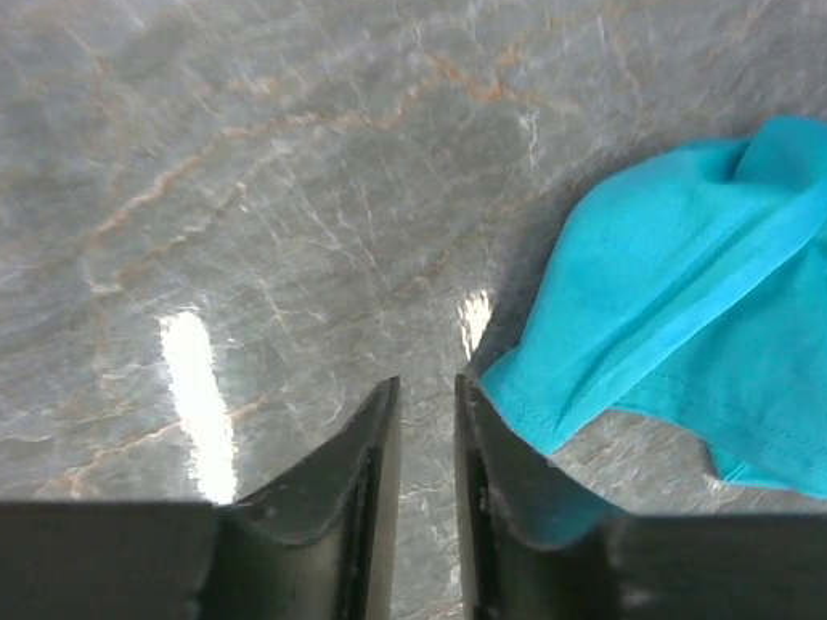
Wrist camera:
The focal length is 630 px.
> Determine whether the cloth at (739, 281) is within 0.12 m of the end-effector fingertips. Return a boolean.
false
